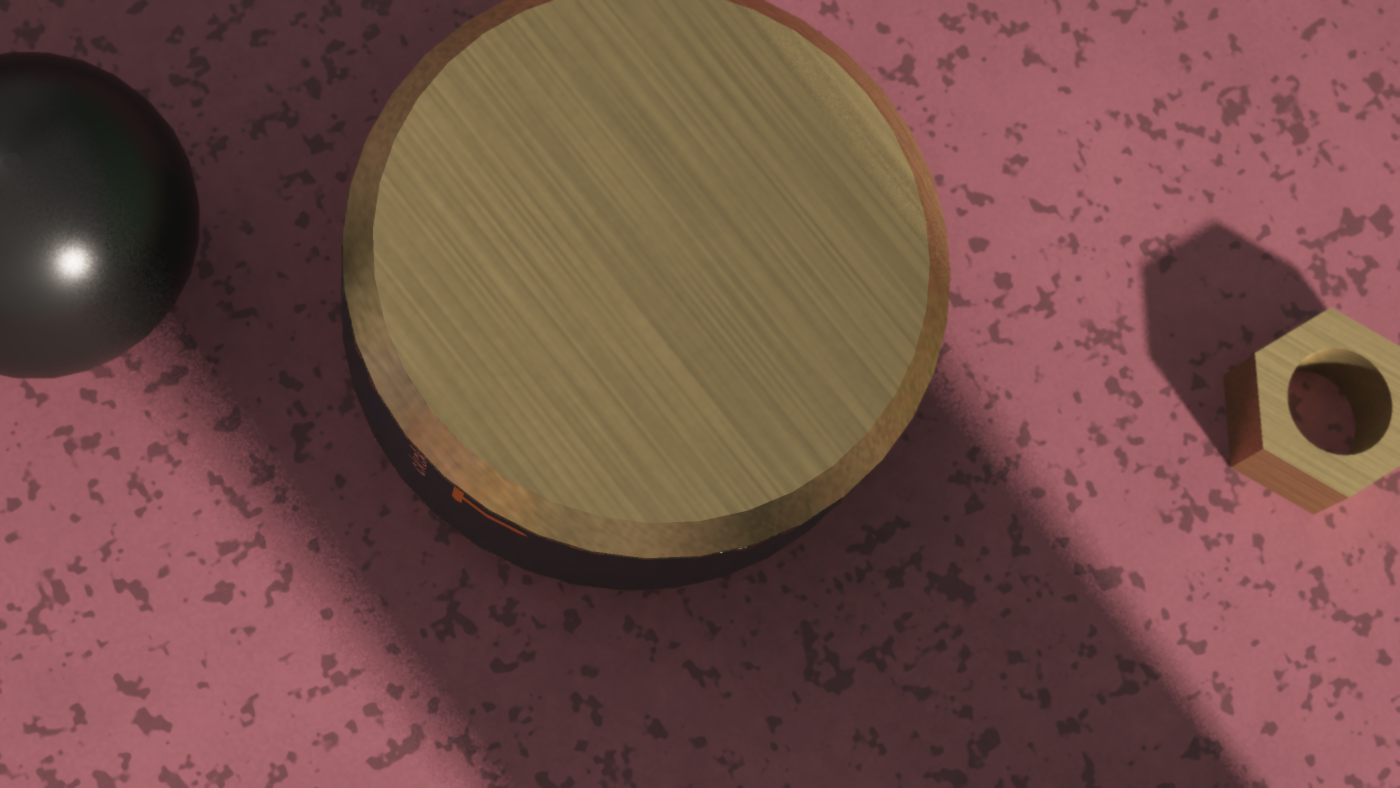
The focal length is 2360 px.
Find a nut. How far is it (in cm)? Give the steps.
Pixel: (1274, 430)
Opposite edges: (1276, 341), (1363, 487)
Size in the image = sqrt((1363 - 1276)^2 + (487 - 341)^2) = 170 px
Physical size: about 2.5 cm
Depth = focal length * physical size / size in the image = 2360 * 2.5 / 170 = 34.7 cm
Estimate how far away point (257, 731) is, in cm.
33.3
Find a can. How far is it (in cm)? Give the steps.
Pixel: (640, 284)
Opposite edges: (341, 295), (948, 295)
Size in the image = 948 - 341 = 607 px
Physical size: about 8.4 cm
Depth = focal length * physical size / size in the image = 2360 * 8.4 / 607 = 32.7 cm
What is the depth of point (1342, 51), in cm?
38.6
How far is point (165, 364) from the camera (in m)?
0.344
